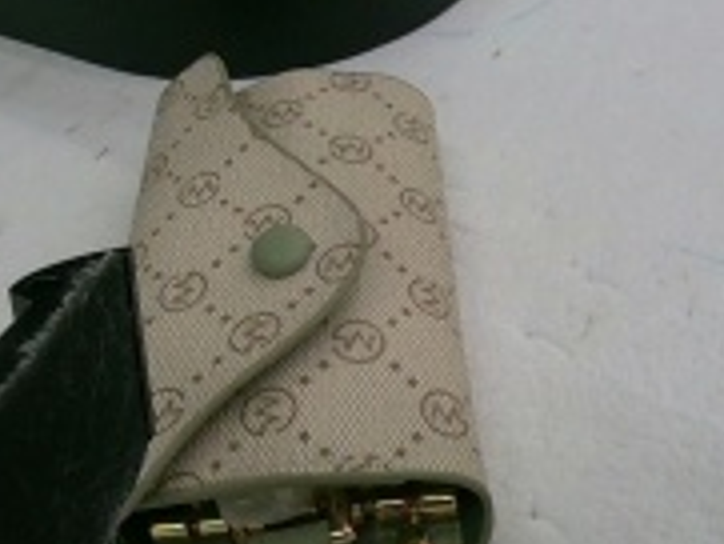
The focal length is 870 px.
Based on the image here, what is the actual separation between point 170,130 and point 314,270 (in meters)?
0.06

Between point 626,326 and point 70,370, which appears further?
point 626,326

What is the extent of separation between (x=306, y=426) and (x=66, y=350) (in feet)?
0.16

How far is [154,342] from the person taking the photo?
13.8 cm

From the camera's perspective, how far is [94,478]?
8.8 centimetres

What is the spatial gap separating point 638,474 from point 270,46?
0.14 m

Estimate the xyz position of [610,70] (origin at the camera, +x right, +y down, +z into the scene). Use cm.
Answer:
(6.4, -5.1, 22.6)

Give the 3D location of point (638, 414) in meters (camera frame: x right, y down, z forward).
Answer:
(0.049, 0.026, 0.153)

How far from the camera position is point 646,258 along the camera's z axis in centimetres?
17.9

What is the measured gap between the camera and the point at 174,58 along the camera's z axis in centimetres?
23.3

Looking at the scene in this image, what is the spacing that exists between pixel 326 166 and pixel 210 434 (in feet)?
0.20

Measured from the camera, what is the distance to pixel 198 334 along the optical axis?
5.36 inches

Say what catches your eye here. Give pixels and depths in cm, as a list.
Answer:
- beige patterned key pouch (314, 366): 13.3 cm

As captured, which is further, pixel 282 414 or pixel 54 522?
pixel 282 414

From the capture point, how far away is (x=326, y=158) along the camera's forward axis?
16.9 centimetres

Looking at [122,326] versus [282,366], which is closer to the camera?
[122,326]

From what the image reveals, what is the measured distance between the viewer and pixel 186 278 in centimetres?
14.5

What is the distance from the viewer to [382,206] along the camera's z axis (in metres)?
0.16
